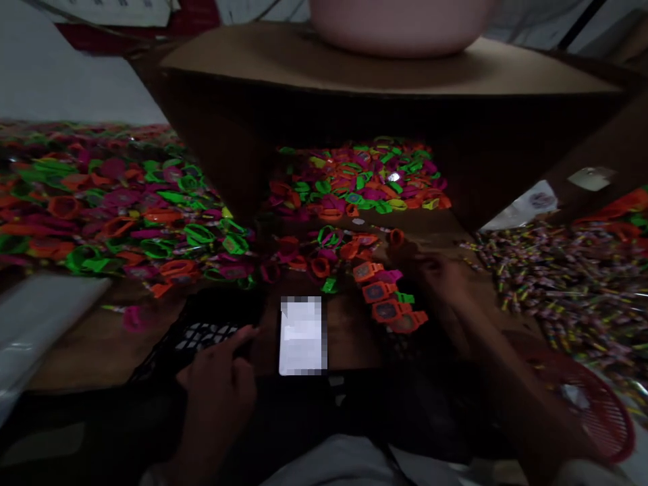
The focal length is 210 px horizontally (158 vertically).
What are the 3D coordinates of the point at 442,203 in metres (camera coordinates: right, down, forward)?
(0.300, -0.132, 0.513)

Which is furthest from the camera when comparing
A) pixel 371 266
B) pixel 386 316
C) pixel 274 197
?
pixel 274 197

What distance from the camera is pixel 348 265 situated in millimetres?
401

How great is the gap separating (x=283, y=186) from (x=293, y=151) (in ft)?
0.399

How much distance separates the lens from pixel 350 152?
1.775 feet

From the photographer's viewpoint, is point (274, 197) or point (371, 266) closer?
point (371, 266)

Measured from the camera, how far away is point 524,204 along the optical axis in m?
0.396

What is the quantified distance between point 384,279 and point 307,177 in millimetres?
378

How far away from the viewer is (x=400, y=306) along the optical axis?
0.268 metres

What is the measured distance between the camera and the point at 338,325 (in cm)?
34.4

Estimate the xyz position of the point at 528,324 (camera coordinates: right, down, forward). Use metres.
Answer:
(0.359, 0.190, 0.339)

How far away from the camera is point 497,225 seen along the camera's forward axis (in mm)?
432

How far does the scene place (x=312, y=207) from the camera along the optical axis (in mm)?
499

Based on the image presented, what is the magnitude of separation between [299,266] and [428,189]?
0.424 metres

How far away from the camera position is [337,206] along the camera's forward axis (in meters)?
0.504

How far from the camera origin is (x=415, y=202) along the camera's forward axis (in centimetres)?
52.6

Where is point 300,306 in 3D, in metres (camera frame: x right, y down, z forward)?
(-0.037, 0.135, 0.345)

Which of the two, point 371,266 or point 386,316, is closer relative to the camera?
point 386,316

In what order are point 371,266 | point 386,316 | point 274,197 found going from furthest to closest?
point 274,197
point 371,266
point 386,316

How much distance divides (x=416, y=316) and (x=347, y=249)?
0.680 ft

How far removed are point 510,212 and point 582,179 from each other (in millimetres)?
137

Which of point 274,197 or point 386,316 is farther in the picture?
point 274,197

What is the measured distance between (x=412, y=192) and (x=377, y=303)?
1.338 ft
